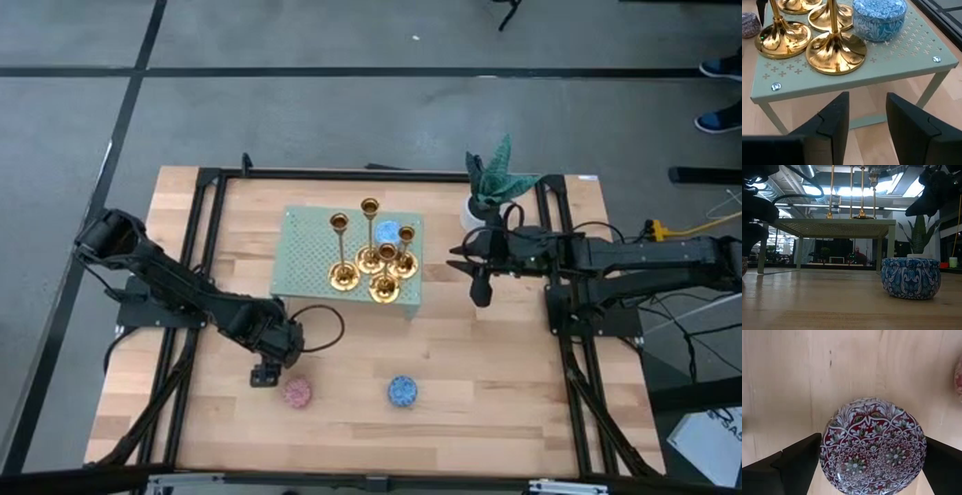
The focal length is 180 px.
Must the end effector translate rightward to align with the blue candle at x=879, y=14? yes
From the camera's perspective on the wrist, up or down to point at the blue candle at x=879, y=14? up
